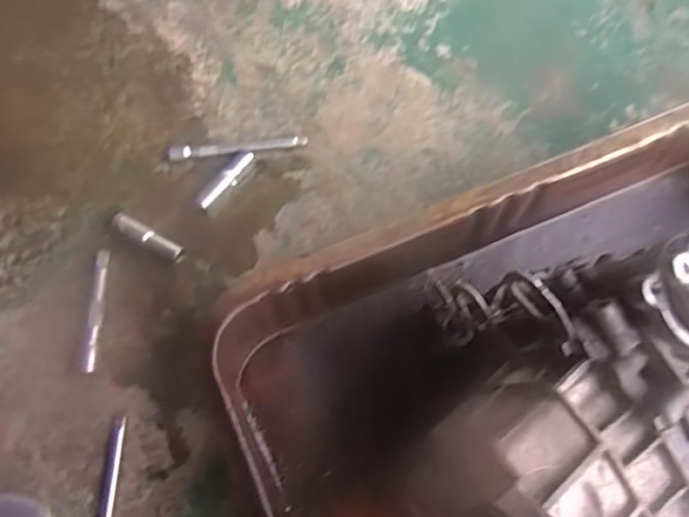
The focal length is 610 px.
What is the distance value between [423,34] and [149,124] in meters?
0.344

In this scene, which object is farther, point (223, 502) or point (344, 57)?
point (344, 57)

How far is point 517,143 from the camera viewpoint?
0.698 m

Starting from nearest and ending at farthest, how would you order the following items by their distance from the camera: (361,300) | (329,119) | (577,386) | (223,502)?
(577,386) < (223,502) < (361,300) < (329,119)

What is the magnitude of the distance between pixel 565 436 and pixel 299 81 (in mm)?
507

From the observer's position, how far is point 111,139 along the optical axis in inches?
27.20

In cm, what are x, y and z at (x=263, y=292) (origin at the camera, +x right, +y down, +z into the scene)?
(-7.0, 2.9, 52.9)

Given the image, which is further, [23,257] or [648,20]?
[648,20]

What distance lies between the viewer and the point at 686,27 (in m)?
0.757

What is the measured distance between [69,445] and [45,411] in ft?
0.133

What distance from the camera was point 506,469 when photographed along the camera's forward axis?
0.368 meters

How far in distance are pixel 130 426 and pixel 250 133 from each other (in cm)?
33.8

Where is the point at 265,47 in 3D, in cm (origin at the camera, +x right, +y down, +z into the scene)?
(-9.5, -25.5, 74.0)

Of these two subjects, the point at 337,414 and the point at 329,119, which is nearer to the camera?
the point at 337,414

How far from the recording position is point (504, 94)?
28.50 inches

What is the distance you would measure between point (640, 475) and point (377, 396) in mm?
252

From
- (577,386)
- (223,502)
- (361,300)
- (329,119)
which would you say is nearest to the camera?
(577,386)

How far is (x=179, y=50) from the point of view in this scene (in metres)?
0.743

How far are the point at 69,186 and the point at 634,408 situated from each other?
1.928 ft

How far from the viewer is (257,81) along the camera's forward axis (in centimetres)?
72.3

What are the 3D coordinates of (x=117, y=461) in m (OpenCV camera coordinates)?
(-0.212, 0.190, 0.573)

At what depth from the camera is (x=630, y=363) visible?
0.401m

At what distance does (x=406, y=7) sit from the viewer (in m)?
0.763
